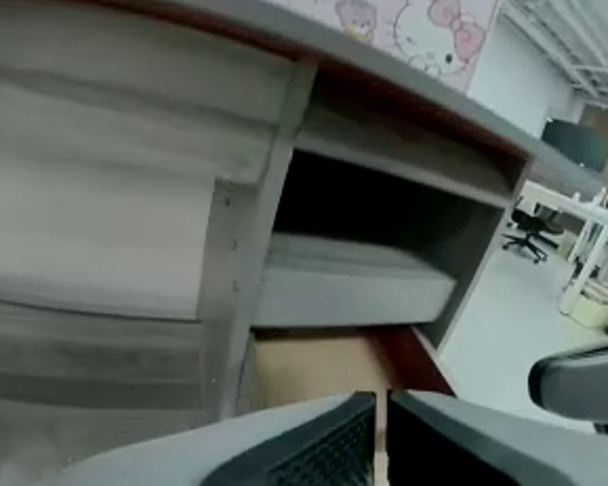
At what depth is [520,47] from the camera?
297.3 centimetres

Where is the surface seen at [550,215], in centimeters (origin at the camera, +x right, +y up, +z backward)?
(251.6, 28.7, -262.8)

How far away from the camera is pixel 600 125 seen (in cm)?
322.9

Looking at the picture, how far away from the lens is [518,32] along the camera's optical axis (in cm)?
288.1

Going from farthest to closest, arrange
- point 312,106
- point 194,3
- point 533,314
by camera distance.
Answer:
point 533,314 > point 312,106 > point 194,3

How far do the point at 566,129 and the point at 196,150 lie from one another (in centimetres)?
271.8

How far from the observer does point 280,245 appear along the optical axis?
26.7 cm

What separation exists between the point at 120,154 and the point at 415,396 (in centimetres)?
17.2

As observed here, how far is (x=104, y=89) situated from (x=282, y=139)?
0.310ft

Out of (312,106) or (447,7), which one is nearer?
(312,106)

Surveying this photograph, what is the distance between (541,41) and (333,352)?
14.931 feet

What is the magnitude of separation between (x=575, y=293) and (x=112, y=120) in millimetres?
2388

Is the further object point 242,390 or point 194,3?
point 242,390

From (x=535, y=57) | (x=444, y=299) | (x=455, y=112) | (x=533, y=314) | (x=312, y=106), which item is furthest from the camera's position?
(x=535, y=57)

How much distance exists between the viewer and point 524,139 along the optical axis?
168 mm

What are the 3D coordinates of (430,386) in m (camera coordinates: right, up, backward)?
(0.122, -0.147, -0.286)

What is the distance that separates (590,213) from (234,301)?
231.5cm

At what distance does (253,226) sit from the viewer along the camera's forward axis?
19.4 centimetres

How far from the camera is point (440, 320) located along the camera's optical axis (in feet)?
1.014

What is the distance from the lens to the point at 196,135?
0.533ft

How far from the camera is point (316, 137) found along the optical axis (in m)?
0.178

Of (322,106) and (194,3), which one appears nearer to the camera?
(194,3)

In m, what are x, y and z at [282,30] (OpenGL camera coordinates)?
(-0.012, 0.083, -0.113)
